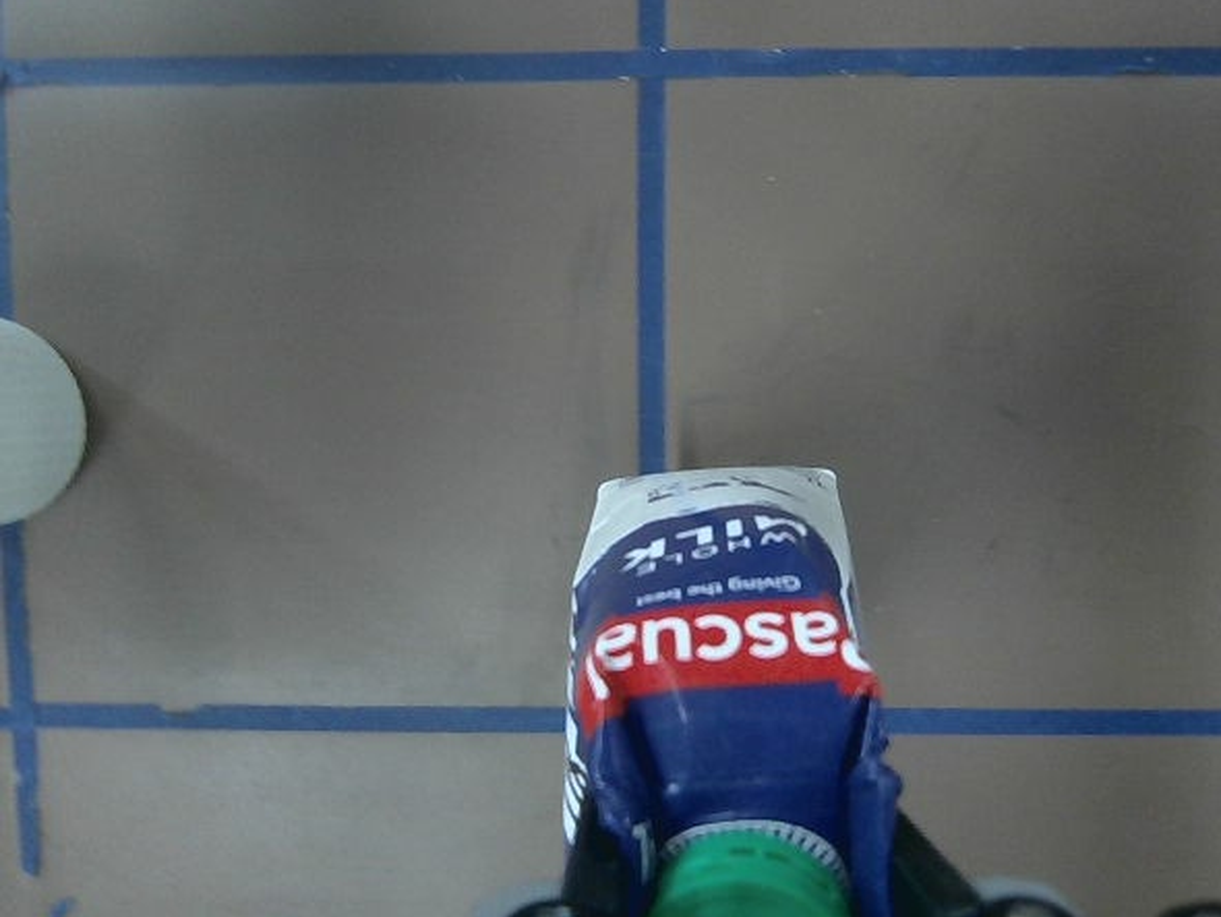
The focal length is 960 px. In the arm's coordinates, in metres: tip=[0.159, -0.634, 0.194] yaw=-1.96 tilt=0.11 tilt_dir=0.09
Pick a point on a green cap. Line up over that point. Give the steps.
Green cap: pixel (746, 903)
Spot straight below the gripper: (738, 837)
Gap right in the image ≈ 0.001 m
Gap up in the image ≈ 0.004 m
Image right, in the arm's axes = (cos(yaw), sin(yaw)) = (cos(-1.96), sin(-1.96)) = (-0.379, -0.925)
Image up, in the arm's axes = (-sin(yaw), cos(yaw)) = (0.925, -0.379)
Move = gap right * image right + gap up * image up = 0.001 * (-0.379, -0.925) + 0.004 * (0.925, -0.379) = (0.003, -0.002) m
Target = tip + move = (0.159, -0.634) + (0.003, -0.002) = (0.162, -0.636) m
Length of the move = sqrt(0.003^2 + (-0.002)^2) = 0.004 m
Lined up to begin with (within 0.02 m)? 0.004 < 0.02, so yes
